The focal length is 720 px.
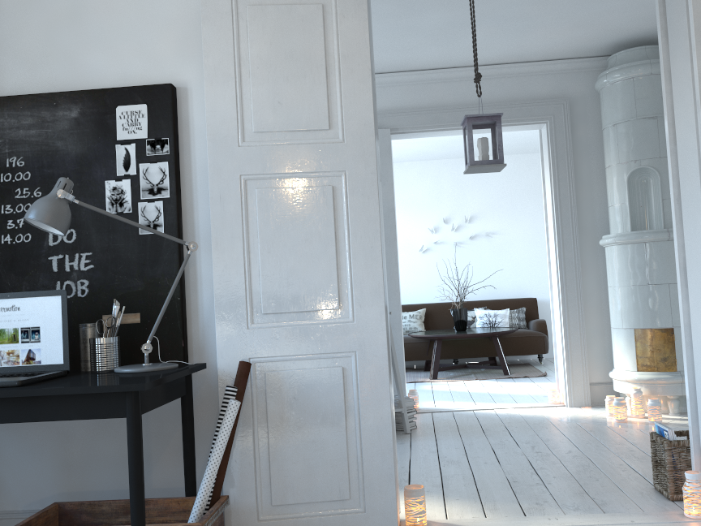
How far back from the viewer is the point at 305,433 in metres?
2.81

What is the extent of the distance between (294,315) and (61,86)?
1.42m

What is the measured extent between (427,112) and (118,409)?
168 inches

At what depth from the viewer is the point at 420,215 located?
9931 millimetres

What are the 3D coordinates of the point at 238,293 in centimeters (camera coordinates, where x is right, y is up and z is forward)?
(-44, -12, 282)

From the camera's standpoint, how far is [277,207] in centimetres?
284

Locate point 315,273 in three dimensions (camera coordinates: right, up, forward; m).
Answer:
(-0.14, -0.04, 2.84)

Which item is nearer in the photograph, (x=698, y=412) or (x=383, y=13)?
(x=698, y=412)

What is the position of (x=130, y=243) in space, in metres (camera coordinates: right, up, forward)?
(-0.90, 0.08, 2.97)

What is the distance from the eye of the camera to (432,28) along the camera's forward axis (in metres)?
4.99

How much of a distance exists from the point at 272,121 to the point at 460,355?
6429 mm

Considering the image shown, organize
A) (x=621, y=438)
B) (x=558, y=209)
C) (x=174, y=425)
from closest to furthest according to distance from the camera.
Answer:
(x=174, y=425) → (x=621, y=438) → (x=558, y=209)

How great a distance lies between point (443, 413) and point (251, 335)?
132 inches

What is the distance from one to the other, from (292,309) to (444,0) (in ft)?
8.61

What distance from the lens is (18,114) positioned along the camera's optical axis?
3040 mm

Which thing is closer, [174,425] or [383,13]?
[174,425]

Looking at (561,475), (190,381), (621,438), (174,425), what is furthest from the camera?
(621,438)

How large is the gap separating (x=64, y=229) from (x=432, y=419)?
150 inches

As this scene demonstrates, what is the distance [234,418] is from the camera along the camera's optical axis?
2568mm

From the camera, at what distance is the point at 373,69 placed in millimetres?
3246

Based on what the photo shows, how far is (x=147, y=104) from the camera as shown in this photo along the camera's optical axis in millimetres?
2992

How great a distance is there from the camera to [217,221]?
9.27 ft

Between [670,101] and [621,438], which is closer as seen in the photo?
[670,101]
